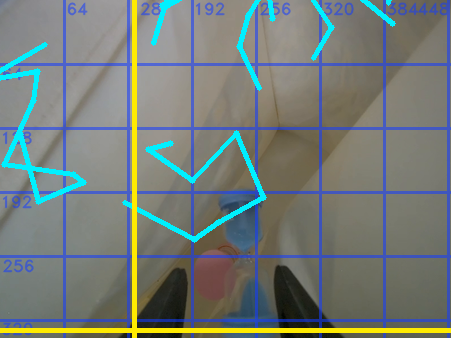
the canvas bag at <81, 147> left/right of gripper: left
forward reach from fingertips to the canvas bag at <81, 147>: 3 centimeters
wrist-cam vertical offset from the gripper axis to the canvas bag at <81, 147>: up by 5 centimeters
